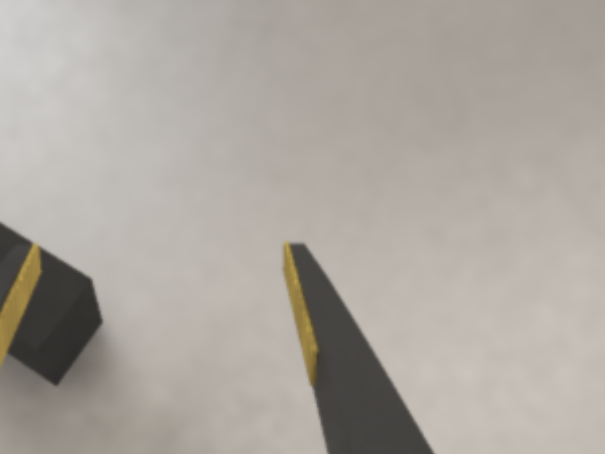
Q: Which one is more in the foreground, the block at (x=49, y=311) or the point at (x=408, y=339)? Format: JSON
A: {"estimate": "block at (x=49, y=311)"}
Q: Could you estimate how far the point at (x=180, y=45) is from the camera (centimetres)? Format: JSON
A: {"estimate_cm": 25.4}
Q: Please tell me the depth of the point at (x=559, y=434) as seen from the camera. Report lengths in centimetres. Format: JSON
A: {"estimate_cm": 20.7}
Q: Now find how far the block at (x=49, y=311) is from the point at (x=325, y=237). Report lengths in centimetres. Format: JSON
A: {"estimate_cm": 9.4}
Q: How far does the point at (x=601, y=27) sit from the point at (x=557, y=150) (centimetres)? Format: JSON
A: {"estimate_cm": 7.5}
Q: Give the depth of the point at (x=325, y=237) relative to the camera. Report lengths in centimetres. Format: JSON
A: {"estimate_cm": 22.4}
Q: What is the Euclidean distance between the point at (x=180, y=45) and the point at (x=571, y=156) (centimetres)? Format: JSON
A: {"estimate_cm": 15.1}
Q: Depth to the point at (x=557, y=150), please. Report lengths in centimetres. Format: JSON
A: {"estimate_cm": 25.7}
